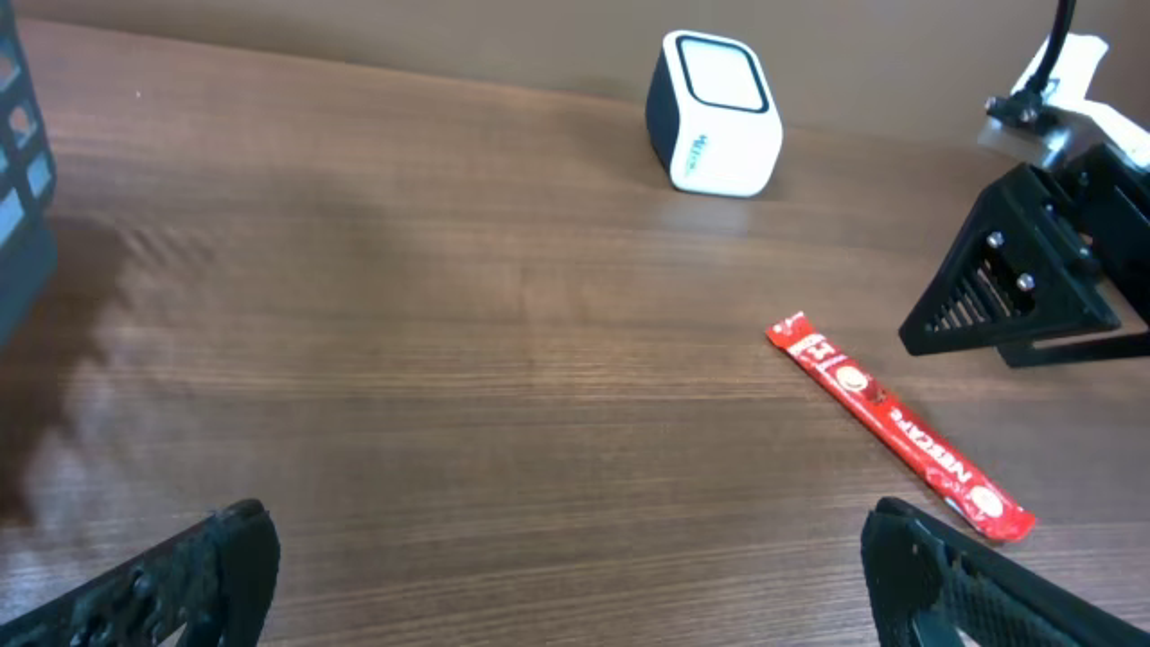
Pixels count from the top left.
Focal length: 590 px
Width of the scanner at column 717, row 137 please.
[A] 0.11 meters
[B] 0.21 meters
A

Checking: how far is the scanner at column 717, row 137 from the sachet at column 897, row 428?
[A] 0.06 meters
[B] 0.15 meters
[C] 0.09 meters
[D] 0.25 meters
D

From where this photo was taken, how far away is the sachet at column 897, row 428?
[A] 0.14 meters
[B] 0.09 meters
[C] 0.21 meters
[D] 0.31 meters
D

